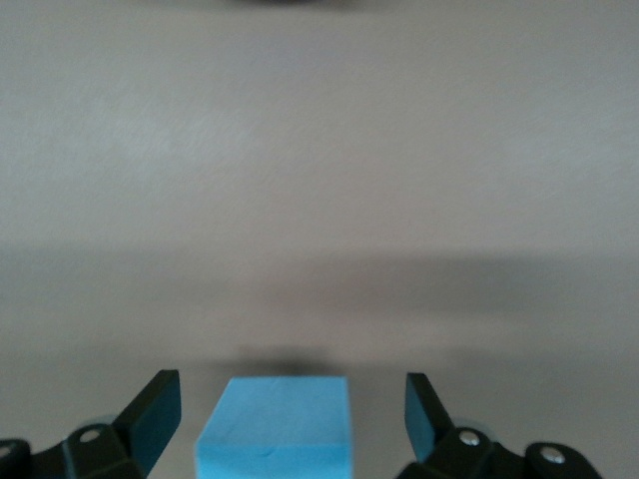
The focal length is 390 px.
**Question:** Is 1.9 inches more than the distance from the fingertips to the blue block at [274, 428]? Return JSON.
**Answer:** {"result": true}

